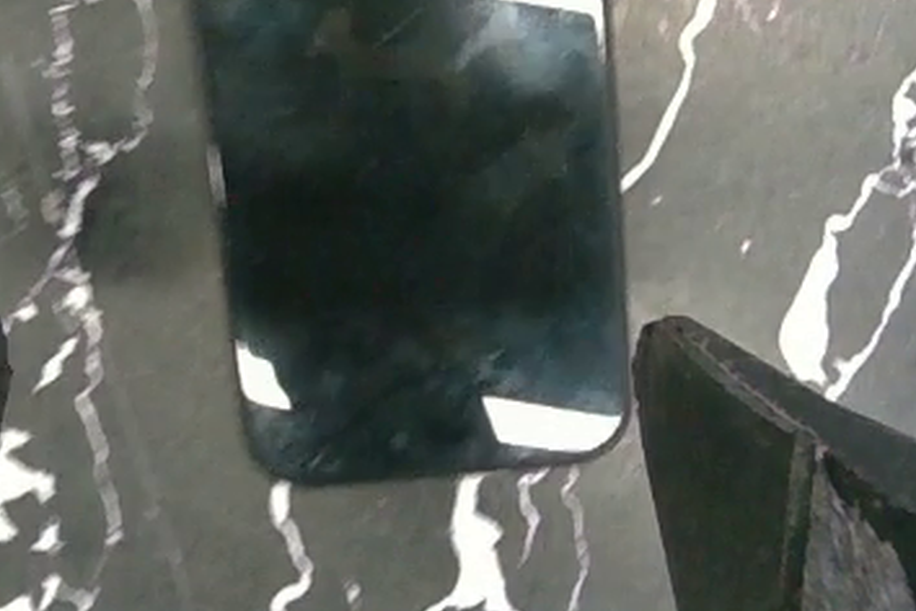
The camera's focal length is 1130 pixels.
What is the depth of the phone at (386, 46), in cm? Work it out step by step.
Real size ≈ 7.1 cm
Opposite edges: (199, 62), (604, 29)
Size in the image = √((604 - 199)² + (62 - 29)²) = 406 px
Distance = focal length · real size / size in the image = 1130 · 7.1 / 406 = 19.8 cm
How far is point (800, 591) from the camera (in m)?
0.09
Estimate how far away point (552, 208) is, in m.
0.20
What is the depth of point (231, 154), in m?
0.20
